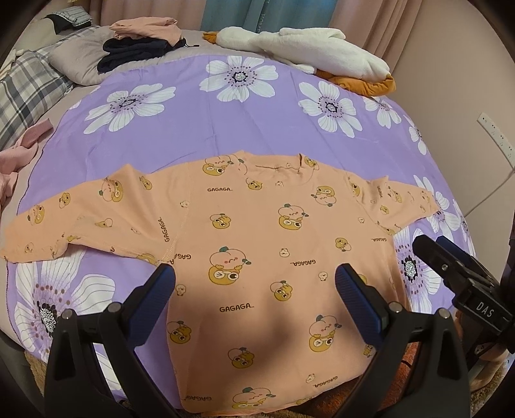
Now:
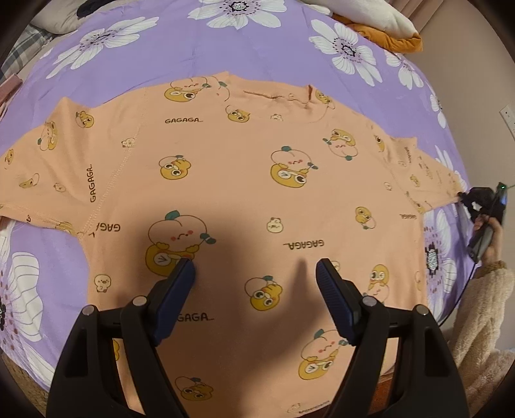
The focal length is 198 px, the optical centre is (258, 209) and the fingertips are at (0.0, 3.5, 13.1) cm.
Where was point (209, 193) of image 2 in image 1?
[243, 236]
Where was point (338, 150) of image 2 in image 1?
[322, 200]
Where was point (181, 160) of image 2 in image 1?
[224, 216]
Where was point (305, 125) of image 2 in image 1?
[298, 187]
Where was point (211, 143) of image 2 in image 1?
[240, 205]
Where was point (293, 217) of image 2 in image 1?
[295, 247]
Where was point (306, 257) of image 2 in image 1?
[305, 270]
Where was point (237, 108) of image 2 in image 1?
[253, 180]
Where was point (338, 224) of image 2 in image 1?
[323, 250]
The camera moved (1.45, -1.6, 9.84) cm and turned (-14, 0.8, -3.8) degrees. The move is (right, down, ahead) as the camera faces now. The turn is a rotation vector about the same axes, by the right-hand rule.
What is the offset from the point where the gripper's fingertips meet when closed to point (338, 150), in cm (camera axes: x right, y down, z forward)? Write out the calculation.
Same point in image 1: (322, 200)
Lens distortion: too large to triangulate
Depth by eye: about 19.1 cm
Right of the camera: about 8.5 cm
Down from the camera: about -6.3 cm
Offset = (right, down, depth) - fingertips = (8.5, -6.3, 19.1) - (0.0, 3.5, 13.1) = (8.5, -9.8, 6.0) cm
Between the fingers? no
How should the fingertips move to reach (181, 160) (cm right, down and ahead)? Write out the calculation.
Same point in image 1: (224, 216)
Lens distortion: too large to triangulate
Depth by eye: about 14.0 cm
Right of the camera: about -5.9 cm
Down from the camera: about -3.8 cm
Offset = (right, down, depth) - fingertips = (-5.9, -3.8, 14.0) - (0.0, 3.5, 13.1) = (-5.9, -7.3, 0.9) cm
Between the fingers? no
